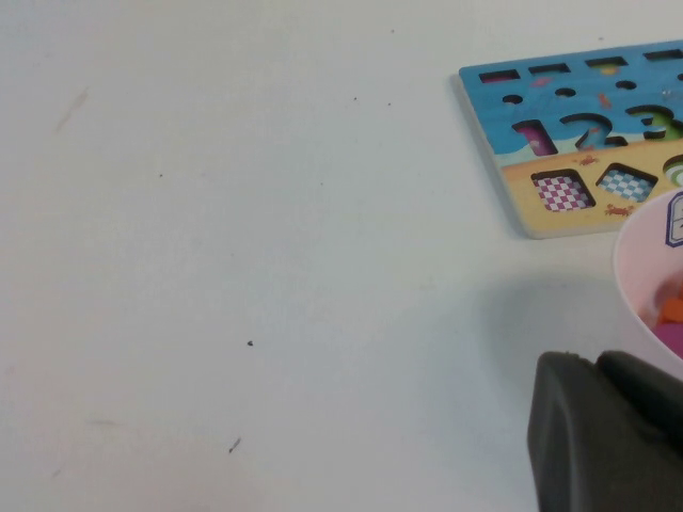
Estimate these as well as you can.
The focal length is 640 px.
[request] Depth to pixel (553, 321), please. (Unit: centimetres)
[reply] Roughly 31.4cm.
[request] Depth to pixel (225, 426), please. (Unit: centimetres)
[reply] Roughly 27.9cm.
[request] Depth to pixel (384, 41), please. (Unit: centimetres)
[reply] Roughly 52.6cm.
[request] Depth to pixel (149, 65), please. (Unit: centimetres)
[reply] Roughly 50.5cm.
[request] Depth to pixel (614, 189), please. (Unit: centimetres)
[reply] Roughly 37.6cm.
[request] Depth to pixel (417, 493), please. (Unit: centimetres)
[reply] Roughly 25.2cm.
